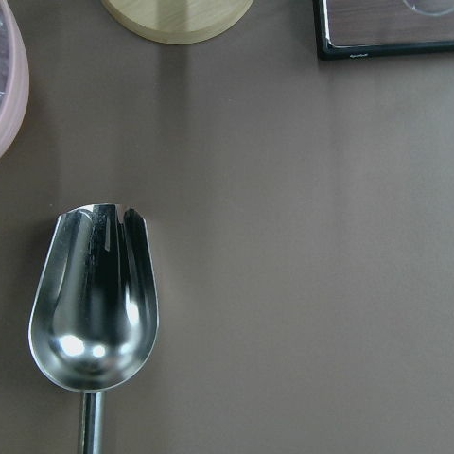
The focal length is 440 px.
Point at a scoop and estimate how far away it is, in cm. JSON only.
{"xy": [94, 321], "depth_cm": 35.1}
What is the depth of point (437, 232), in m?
0.39
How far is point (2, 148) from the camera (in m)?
0.31
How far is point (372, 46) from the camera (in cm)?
38.0
